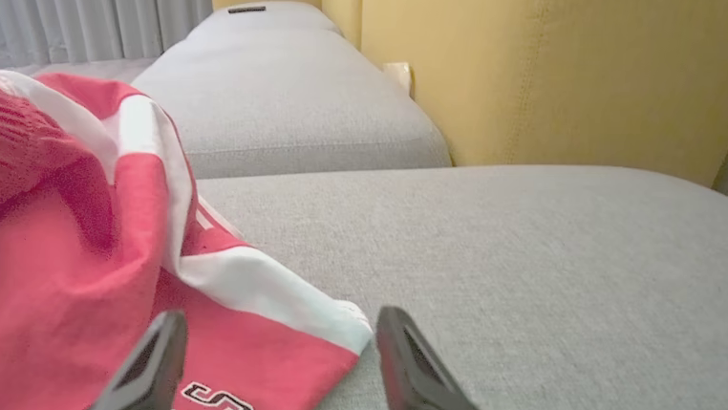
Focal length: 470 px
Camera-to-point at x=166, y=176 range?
18 centimeters
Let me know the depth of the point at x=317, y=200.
38 centimeters
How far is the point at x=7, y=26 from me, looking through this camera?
329 centimeters
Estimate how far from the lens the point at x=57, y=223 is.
15 centimeters
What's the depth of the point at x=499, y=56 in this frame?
64 centimeters
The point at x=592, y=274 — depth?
30 centimeters
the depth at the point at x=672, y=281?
30 centimeters
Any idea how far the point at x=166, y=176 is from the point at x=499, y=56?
54 centimeters
